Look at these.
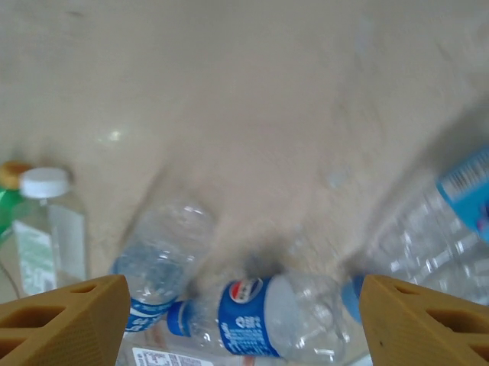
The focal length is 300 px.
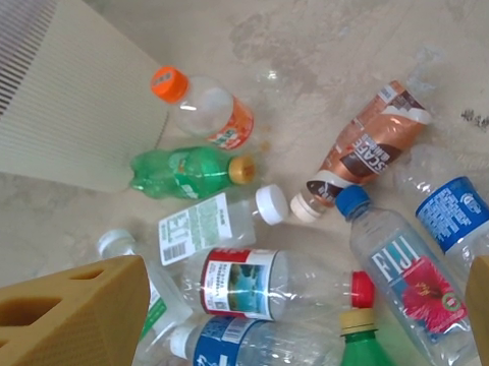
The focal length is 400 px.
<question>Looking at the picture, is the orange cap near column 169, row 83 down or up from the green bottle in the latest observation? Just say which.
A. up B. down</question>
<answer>A</answer>
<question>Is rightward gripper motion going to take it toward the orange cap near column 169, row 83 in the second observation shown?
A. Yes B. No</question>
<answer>B</answer>
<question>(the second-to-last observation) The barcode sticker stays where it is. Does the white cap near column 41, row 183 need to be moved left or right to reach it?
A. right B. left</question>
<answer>A</answer>
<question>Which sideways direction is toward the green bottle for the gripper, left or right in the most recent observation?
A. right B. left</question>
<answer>B</answer>
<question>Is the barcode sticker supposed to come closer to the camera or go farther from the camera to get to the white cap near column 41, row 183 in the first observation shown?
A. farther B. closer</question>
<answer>A</answer>
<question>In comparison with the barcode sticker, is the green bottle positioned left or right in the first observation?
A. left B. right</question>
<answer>A</answer>
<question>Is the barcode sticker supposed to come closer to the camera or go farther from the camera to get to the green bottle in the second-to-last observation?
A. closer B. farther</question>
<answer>B</answer>
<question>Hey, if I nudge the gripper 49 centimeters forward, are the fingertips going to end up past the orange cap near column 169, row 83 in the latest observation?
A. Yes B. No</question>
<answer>A</answer>
